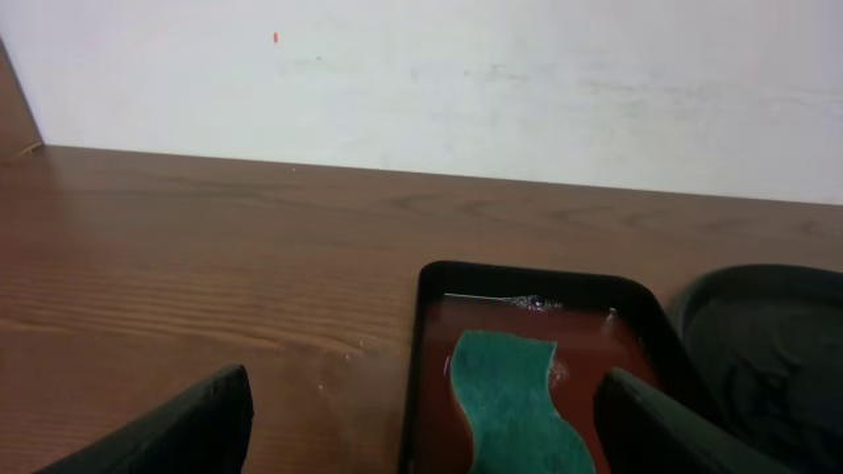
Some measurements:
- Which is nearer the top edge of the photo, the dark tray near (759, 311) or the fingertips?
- The dark tray near (759, 311).
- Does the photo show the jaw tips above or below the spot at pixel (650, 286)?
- Below.
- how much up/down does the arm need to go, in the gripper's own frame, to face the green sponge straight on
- Down 13.0 cm.
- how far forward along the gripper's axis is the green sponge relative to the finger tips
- 8.8 cm.
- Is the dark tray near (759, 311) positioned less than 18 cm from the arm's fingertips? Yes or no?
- No.
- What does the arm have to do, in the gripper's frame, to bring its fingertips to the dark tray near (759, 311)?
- Right 30.4 cm, down 15.8 cm and forward 24.6 cm.
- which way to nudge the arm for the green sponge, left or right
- Right.
